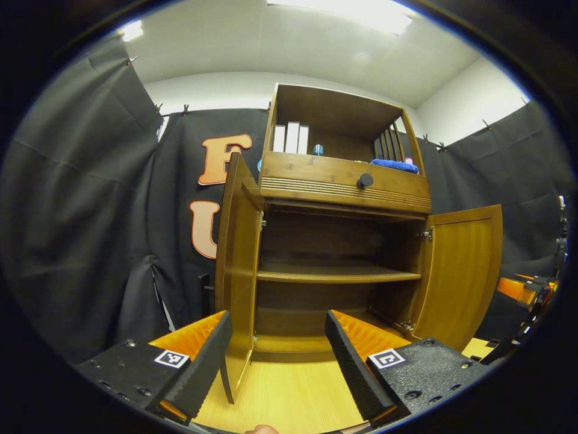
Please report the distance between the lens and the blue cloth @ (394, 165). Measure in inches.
approximately 22.2 inches
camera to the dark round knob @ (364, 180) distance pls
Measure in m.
approximately 0.476 meters
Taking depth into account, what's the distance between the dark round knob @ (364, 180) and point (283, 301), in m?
approximately 0.682 meters
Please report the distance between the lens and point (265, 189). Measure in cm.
approximately 49.3 centimeters
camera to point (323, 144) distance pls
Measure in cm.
approximately 93.5 centimeters
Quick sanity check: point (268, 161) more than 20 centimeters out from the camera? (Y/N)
Y
